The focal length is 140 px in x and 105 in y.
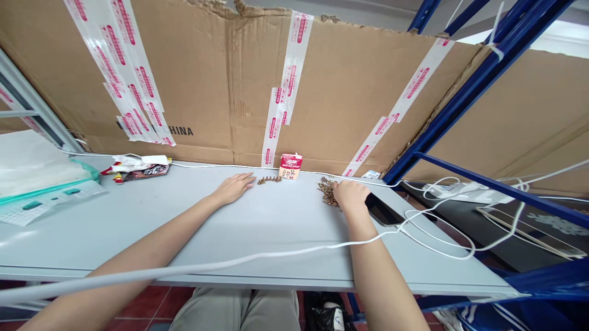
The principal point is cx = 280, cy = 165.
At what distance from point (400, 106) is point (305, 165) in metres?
0.354

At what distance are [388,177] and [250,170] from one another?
0.524 m

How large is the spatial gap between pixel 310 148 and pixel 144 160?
51.9cm

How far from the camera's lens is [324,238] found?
276 mm

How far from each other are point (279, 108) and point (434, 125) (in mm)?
458

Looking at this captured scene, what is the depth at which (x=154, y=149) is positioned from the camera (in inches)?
19.67

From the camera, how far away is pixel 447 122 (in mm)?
410

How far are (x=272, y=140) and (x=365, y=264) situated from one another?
0.426 meters

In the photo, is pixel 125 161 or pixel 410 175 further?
pixel 410 175

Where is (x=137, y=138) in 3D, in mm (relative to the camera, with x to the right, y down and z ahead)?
(-468, -118, 472)

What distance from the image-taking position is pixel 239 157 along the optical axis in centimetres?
52.1

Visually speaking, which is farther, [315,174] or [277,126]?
[315,174]

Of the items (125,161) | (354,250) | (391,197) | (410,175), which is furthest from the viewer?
(410,175)

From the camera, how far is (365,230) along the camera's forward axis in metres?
0.255

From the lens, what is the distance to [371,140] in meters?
0.472

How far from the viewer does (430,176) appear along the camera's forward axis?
1.969 ft

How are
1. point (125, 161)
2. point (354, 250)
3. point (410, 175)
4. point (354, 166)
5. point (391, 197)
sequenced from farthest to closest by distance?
point (410, 175) → point (354, 166) → point (391, 197) → point (125, 161) → point (354, 250)

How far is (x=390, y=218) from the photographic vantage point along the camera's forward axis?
1.792 feet

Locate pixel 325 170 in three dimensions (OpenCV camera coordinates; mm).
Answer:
(173, 27, 549)

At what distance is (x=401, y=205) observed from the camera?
0.429 meters

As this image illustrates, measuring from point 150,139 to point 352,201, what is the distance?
0.645m

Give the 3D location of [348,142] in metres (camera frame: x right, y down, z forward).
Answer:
(0.225, -0.100, 0.474)

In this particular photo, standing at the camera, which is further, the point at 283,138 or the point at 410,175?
the point at 410,175
